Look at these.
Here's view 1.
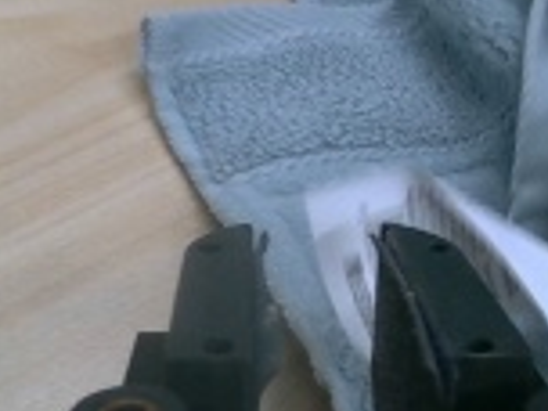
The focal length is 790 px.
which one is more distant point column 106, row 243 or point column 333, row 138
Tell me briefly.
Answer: Looks like point column 333, row 138.
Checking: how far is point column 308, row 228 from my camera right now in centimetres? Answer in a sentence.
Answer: It's 17.3 centimetres away.
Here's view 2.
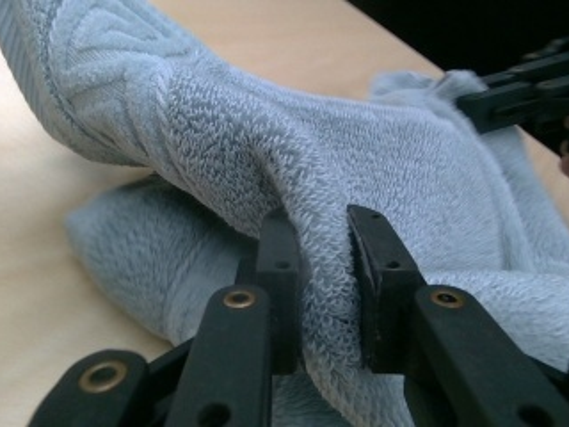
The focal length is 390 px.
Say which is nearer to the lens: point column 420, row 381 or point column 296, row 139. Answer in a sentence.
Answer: I'd say point column 420, row 381.
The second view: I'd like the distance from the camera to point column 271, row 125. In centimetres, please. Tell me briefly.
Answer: 9.8 centimetres or so.
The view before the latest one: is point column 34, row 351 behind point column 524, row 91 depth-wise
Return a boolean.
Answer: false
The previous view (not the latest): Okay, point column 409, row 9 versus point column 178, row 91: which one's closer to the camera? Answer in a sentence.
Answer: Point column 178, row 91 is nearer.
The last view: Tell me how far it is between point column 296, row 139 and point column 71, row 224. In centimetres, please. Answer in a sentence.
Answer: I'd say 9.6 centimetres.
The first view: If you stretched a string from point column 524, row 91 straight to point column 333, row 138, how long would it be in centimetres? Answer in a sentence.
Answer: They're about 4.4 centimetres apart.
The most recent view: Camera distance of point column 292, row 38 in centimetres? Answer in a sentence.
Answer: It's roughly 39.1 centimetres from the lens.
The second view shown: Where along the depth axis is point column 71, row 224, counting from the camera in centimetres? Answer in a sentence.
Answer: It's roughly 14.2 centimetres from the lens.
